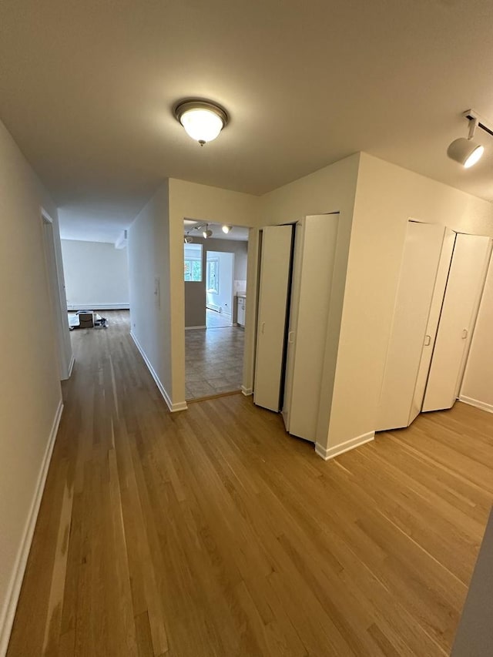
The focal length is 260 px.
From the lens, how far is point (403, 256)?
2324 millimetres

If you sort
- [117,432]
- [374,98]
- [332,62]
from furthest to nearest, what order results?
[117,432] → [374,98] → [332,62]

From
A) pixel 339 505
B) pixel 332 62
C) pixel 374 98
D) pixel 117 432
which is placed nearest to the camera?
pixel 332 62

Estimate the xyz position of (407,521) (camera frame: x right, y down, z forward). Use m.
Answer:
(1.10, 1.32, 1.76)

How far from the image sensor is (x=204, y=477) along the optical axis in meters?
2.07

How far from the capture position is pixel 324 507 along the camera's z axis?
72.3 inches

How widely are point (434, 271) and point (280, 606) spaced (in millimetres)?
2881

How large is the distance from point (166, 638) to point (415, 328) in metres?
2.90

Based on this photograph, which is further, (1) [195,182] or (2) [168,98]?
(1) [195,182]

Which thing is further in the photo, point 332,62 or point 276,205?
point 276,205

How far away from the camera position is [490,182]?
2.38 metres

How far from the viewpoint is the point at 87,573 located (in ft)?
4.49

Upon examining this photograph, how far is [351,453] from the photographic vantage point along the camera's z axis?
7.97ft

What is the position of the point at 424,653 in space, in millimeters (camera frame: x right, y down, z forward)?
(779, 1420, 1124)

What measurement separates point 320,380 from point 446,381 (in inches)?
79.6

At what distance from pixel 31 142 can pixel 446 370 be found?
4688mm

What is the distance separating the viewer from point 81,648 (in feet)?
3.57

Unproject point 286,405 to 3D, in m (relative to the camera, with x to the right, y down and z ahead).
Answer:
(0.43, 0.84, 2.79)

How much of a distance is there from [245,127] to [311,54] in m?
0.65

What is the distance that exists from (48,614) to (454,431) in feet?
12.0

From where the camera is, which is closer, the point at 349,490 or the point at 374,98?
the point at 374,98

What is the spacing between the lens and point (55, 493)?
1.86 metres

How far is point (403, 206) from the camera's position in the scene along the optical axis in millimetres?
2191
